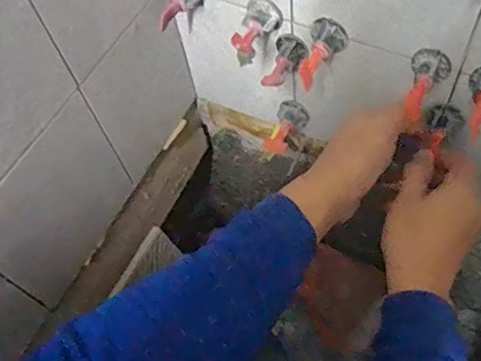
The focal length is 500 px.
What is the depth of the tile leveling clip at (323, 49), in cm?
41.9
